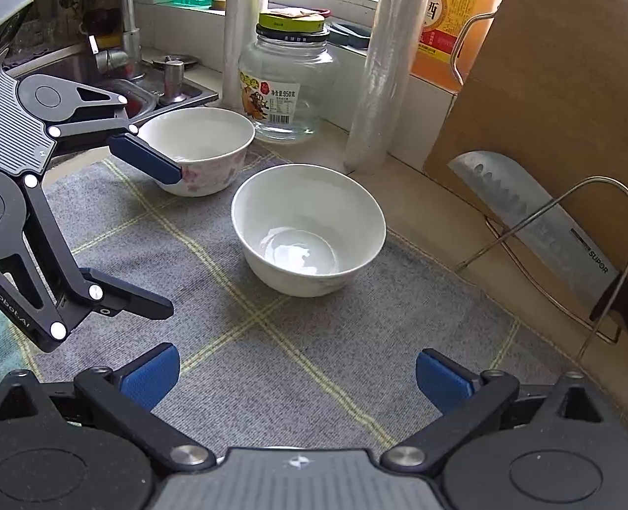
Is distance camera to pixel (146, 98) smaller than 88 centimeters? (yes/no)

Yes

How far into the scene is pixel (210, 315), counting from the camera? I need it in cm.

Approximately 24.2 centimeters.

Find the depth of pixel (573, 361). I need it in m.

I'd estimate 0.257 meters.

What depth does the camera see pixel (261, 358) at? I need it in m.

It's roughly 0.227 meters from the lens.

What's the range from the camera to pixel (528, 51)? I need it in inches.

9.1 inches from the camera.

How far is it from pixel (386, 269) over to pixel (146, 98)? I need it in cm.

Close to 44.3 centimeters.

